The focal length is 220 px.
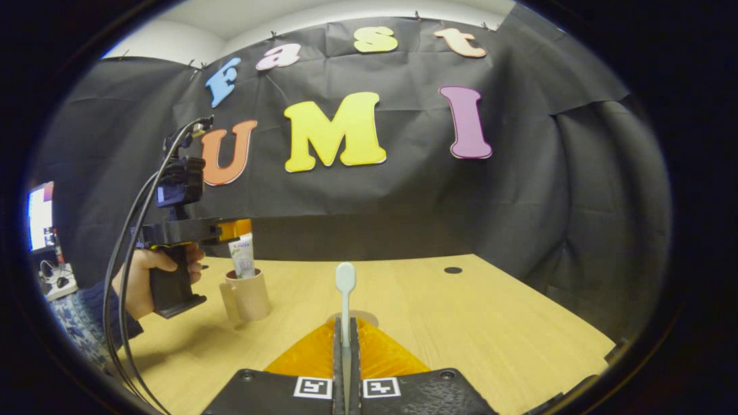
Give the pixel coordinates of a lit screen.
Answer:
(40, 214)

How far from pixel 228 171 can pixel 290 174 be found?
0.305 meters

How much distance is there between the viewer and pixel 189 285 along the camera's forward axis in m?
0.169

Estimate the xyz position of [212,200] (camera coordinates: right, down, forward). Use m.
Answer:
(-0.661, -0.049, 0.751)

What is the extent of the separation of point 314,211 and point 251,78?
854 millimetres

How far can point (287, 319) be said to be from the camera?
0.317 m

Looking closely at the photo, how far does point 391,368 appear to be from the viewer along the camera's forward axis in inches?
2.92

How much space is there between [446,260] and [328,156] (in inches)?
22.07

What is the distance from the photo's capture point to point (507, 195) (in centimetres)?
64.2

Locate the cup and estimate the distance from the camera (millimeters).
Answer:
(246, 295), 291 millimeters

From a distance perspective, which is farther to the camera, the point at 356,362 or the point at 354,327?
the point at 354,327

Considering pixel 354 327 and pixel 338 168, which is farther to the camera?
pixel 338 168

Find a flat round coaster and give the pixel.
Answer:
(364, 316)

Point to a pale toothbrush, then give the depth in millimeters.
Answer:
[345,281], 151 millimeters

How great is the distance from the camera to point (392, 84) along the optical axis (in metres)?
0.705

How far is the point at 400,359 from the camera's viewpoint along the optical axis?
0.082 metres

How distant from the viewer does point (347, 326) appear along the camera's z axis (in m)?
0.123

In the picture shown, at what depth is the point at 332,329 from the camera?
0.117 m

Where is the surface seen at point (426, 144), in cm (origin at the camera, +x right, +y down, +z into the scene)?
(19.3, -23.6, 67.3)

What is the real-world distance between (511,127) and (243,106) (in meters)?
1.113

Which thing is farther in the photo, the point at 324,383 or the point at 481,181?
the point at 481,181
